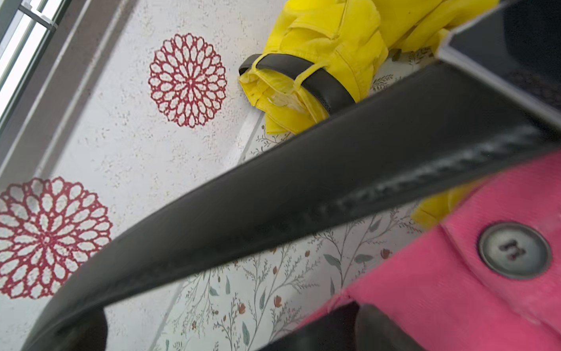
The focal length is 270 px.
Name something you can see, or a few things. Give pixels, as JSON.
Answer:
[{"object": "trouser button", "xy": [514, 251]}]

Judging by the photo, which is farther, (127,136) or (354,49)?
(127,136)

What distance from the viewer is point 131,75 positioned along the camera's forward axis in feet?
1.400

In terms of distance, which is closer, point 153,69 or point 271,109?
point 153,69

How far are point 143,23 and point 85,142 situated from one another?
0.711 ft

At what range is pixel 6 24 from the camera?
22.8cm

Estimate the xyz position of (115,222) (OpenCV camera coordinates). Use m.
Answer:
(-0.314, 0.085, 0.464)

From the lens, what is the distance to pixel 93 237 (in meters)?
0.444

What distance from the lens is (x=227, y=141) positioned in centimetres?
57.8

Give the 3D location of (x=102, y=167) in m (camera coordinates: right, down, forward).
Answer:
(-0.318, -0.014, 0.429)

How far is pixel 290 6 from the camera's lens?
1.610 feet

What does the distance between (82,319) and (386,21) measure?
43.3 centimetres

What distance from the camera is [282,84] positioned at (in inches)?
16.63

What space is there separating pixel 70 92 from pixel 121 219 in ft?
0.747

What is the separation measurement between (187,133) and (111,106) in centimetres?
14.6

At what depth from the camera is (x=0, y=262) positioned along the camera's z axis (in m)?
0.361

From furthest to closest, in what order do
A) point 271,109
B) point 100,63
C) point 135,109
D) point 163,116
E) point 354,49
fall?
point 271,109
point 163,116
point 135,109
point 100,63
point 354,49

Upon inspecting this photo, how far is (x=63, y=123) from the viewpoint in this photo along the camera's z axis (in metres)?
0.376
